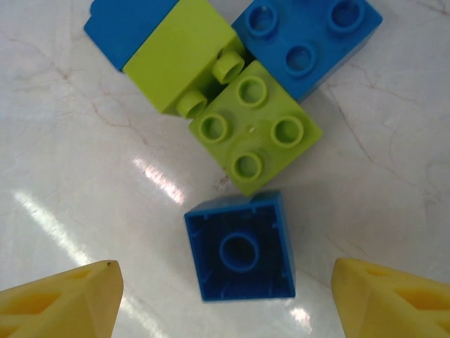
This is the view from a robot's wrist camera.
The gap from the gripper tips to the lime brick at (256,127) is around 2.0 inches.
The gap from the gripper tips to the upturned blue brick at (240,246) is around 0.5 inches.
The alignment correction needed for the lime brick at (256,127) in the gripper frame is 0.4 inches to the right and 1.8 inches up.
